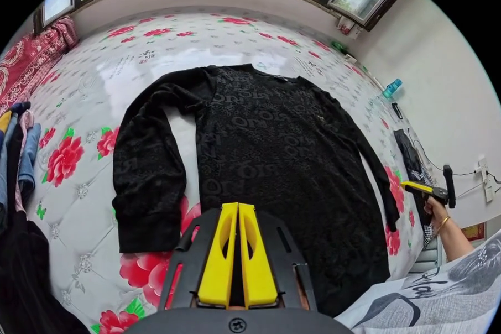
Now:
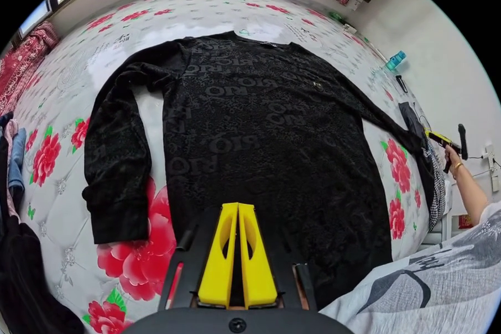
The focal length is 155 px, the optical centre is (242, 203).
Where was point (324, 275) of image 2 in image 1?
[332, 286]
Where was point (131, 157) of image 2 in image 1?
[167, 173]
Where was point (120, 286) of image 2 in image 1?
[143, 296]
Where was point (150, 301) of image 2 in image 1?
hidden
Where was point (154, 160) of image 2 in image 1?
[188, 178]
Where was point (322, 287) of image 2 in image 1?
[330, 296]
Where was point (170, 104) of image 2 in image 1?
[202, 129]
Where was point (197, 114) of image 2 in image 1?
[226, 142]
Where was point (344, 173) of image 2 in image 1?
[346, 198]
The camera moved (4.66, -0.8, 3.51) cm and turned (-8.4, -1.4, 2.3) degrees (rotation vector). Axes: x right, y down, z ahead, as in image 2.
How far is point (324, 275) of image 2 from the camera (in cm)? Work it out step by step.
Match in image 1: (332, 286)
Lens distortion: too large to triangulate
Depth by eye ≈ 23.7 cm
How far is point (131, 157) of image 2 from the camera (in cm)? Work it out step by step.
Match in image 1: (167, 173)
Lens distortion: too large to triangulate
Depth by eye ≈ 19.0 cm
